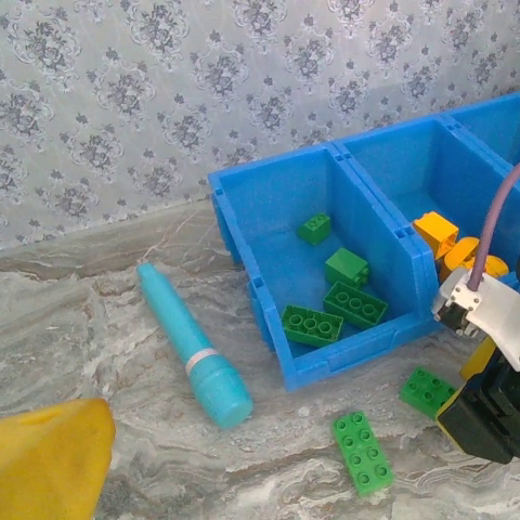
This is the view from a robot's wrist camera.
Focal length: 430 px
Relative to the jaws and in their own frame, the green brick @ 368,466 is forty millimetres right, two hundred thirty-nine millimetres down and one hundred seventy-nine millimetres forward.
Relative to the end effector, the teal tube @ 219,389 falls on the left.
